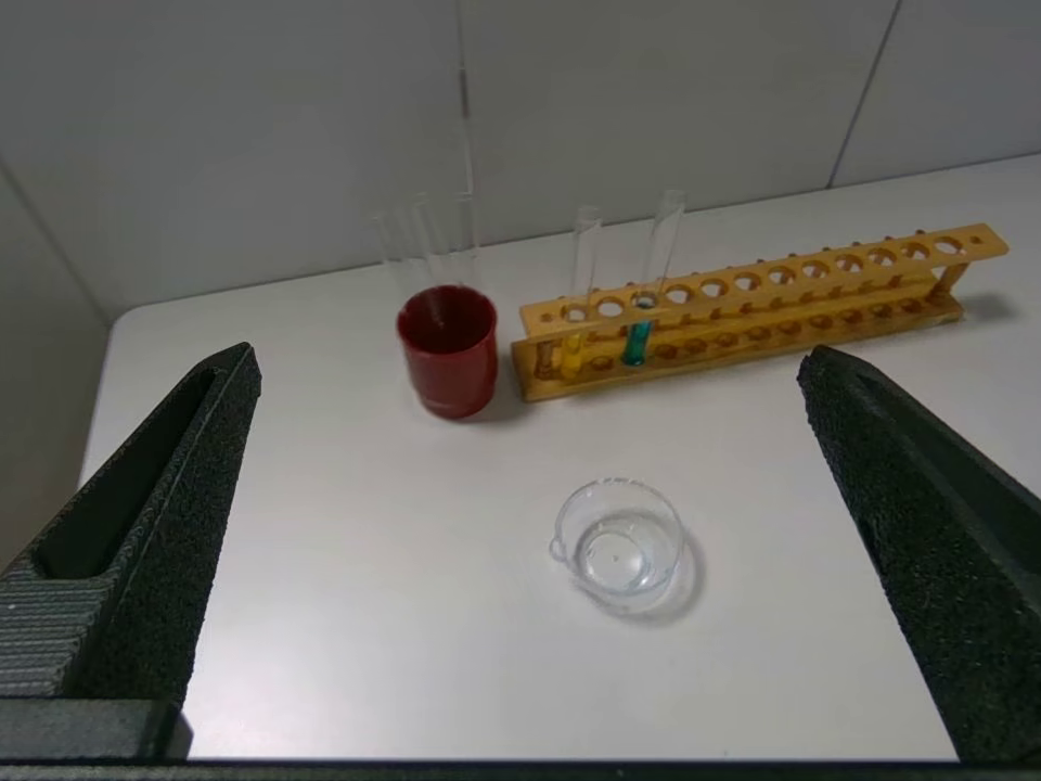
> wondering how long the dark red cup is
I'd guess 112 millimetres.
> What does the dark red cup measure across?
About 72 millimetres.
> The dark red cup is how far from the camera?
The depth is 599 millimetres.
